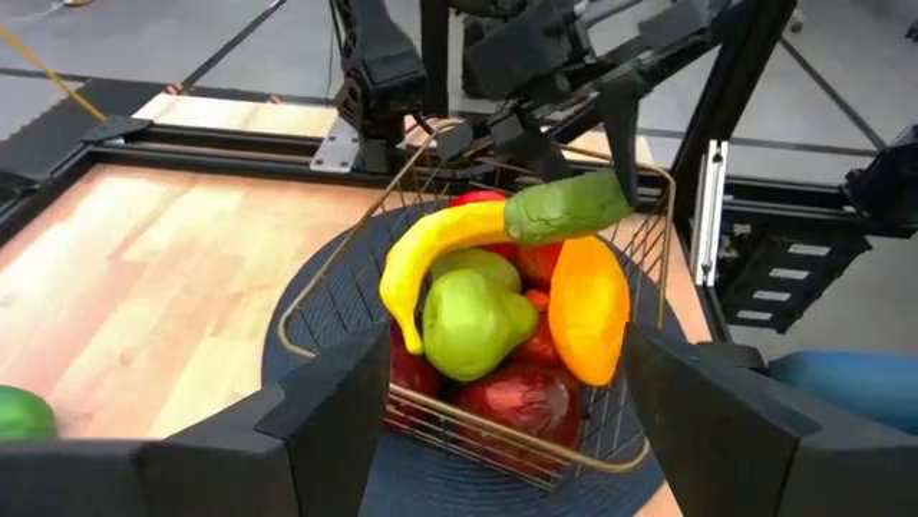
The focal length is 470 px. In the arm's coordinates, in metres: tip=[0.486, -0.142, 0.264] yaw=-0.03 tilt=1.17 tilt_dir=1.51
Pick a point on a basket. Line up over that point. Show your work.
Basket: at (623, 444)
Spot straight below the gripper: below the image
Gap right in the image: about 0.132 m
Gap up in the image: about 0.100 m
Image right, in the arm's axes = (cos(yaw), sin(yaw)) = (cos(-0.03), sin(-0.03)) = (1.000, -0.030)
Image up, in the arm's axes = (-sin(yaw), cos(yaw)) = (0.030, 1.000)
Move = gap right * image right + gap up * image up = 0.132 * (1.000, -0.030) + 0.100 * (0.030, 1.000) = (0.135, 0.096) m
Target = tip + move = (0.486, -0.142) + (0.135, 0.096) = (0.621, -0.046) m
Distance to move = sqrt(0.135^2 + 0.096^2) = 0.166 m
Lined up already (within 0.02 m)? 0.166 >= 0.02, so no
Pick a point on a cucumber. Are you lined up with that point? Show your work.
Cucumber: at (571, 207)
Spot straight below the gripper: below the image
Gap right in the image: about 0.065 m
Gap up in the image: about 0.172 m
Image right, in the arm's axes = (cos(yaw), sin(yaw)) = (cos(-0.03), sin(-0.03)) = (1.000, -0.030)
Image up, in the arm's axes = (-sin(yaw), cos(yaw)) = (0.030, 1.000)
Move = gap right * image right + gap up * image up = 0.065 * (1.000, -0.030) + 0.172 * (0.030, 1.000) = (0.070, 0.170) m
Target = tip + move = (0.486, -0.142) + (0.070, 0.170) = (0.556, 0.028) m
Distance to move = sqrt(0.070^2 + 0.170^2) = 0.184 m
Lined up (within 0.02 m)? 0.184 >= 0.02, so no
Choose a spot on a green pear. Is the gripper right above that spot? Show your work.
Green pear: at (479, 316)
Spot straight below the gripper: below the image
Gap right in the image: about 0.011 m
Gap up in the image: about 0.130 m
Image right, in the arm's axes = (cos(yaw), sin(yaw)) = (cos(-0.03), sin(-0.03)) = (1.000, -0.030)
Image up, in the arm's axes = (-sin(yaw), cos(yaw)) = (0.030, 1.000)
Move = gap right * image right + gap up * image up = 0.011 * (1.000, -0.030) + 0.130 * (0.030, 1.000) = (0.015, 0.130) m
Target = tip + move = (0.486, -0.142) + (0.015, 0.130) = (0.501, -0.012) m
Distance to move = sqrt(0.015^2 + 0.130^2) = 0.131 m
Lined up (within 0.02 m)? 0.131 >= 0.02, so no
